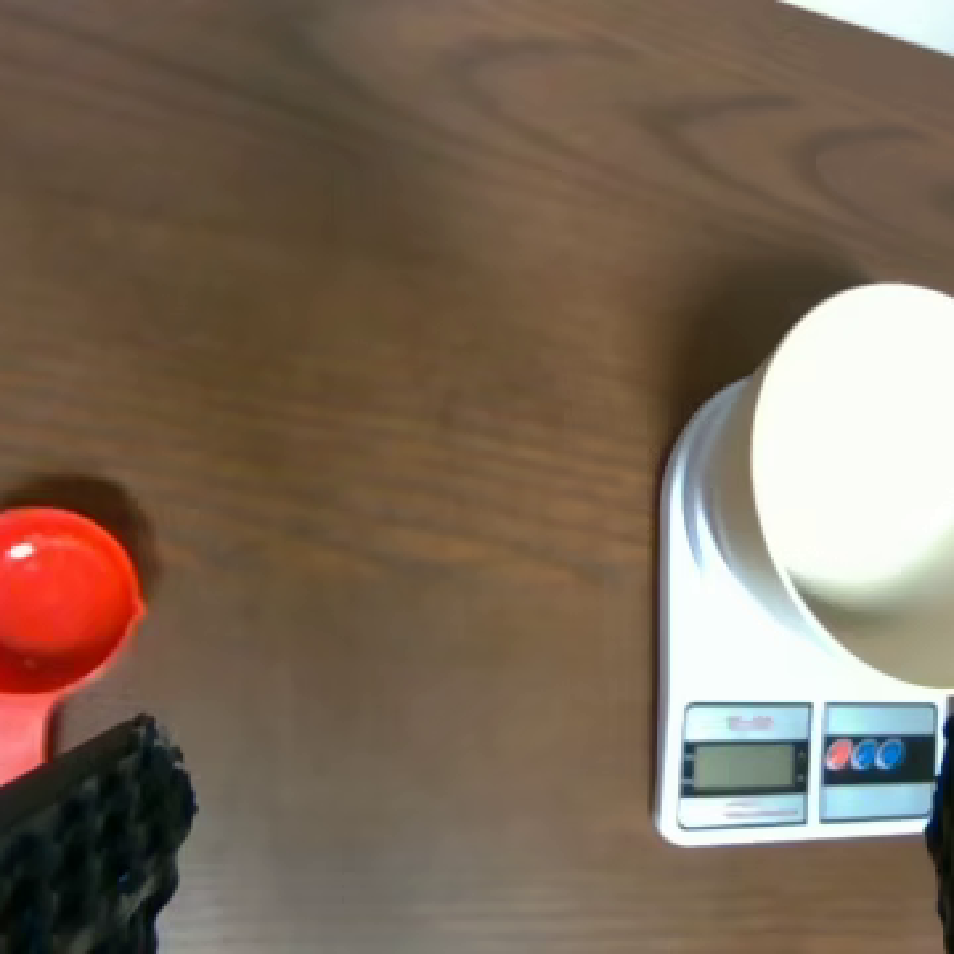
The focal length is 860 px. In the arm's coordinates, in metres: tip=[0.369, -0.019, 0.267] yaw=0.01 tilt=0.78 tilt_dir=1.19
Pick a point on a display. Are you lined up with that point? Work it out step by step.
Display: at (740, 767)
Where the gripper would land if it went straight down: (322, 717)
Offset right in the image ≈ 0.180 m
Offset up in the image ≈ -0.021 m
Image right, in the arm's axes = (cos(yaw), sin(yaw)) = (cos(0.01), sin(0.01)) = (1.000, 0.010)
Image up, in the arm's axes = (-sin(yaw), cos(yaw)) = (-0.010, 1.000)
Move = offset right × image right + offset up × image up = 0.180 × (1.000, 0.010) + (-0.021) × (-0.010, 1.000) = (0.180, -0.019) m
New position = tip + move = (0.369, -0.019) + (0.180, -0.019) = (0.549, -0.038) m
Length of the move = √(0.180² + (-0.019)²) = 0.181 m
Lined up (within 0.02 m)? 0.181 ≥ 0.02, so no
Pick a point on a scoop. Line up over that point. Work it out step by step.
Scoop: at (27, 594)
Where the gripper would land if it went straight down: (322, 717)
Offset right in the image ≈ -0.108 m
Offset up in the image ≈ 0.042 m
Image right, in the arm's axes = (cos(yaw), sin(yaw)) = (cos(0.01), sin(0.01)) = (1.000, 0.010)
Image up, in the arm's axes = (-sin(yaw), cos(yaw)) = (-0.010, 1.000)
Move = offset right × image right + offset up × image up = -0.108 × (1.000, 0.010) + 0.042 × (-0.010, 1.000) = (-0.108, 0.041) m
New position = tip + move = (0.369, -0.019) + (-0.108, 0.041) = (0.261, 0.022) m
Length of the move = √((-0.108)² + 0.041²) = 0.116 m
Lined up before the move (within 0.02 m)? 0.116 ≥ 0.02, so no
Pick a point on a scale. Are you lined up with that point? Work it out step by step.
Scale: at (801, 745)
Where the gripper would land if it went straight down: (322, 717)
Offset right in the image ≈ 0.211 m
Offset up in the image ≈ -0.012 m
Image right, in the arm's axes = (cos(yaw), sin(yaw)) = (cos(0.01), sin(0.01)) = (1.000, 0.010)
Image up, in the arm's axes = (-sin(yaw), cos(yaw)) = (-0.010, 1.000)
Move = offset right × image right + offset up × image up = 0.211 × (1.000, 0.010) + (-0.012) × (-0.010, 1.000) = (0.211, -0.010) m
New position = tip + move = (0.369, -0.019) + (0.211, -0.010) = (0.580, -0.029) m
Length of the move = √(0.211² + (-0.010)²) = 0.211 m
Lined up (within 0.02 m)? 0.211 ≥ 0.02, so no
